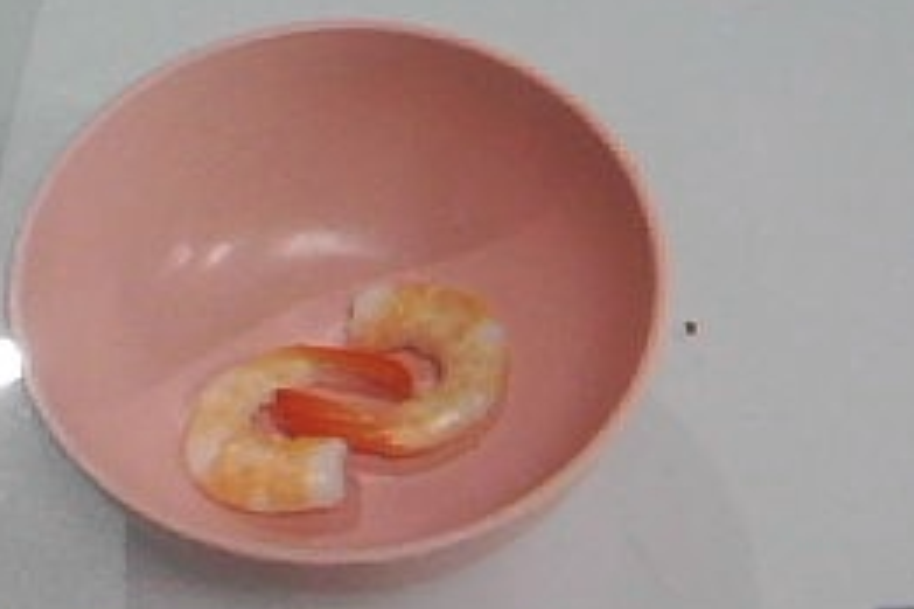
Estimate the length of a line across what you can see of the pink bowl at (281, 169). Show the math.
True size ~ 13.4 cm
Opposite edges: (8, 294), (663, 294)
Apparent size = 663 - 8 = 655 px
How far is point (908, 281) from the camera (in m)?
0.43
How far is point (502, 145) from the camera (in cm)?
39.7
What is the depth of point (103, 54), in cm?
46.9
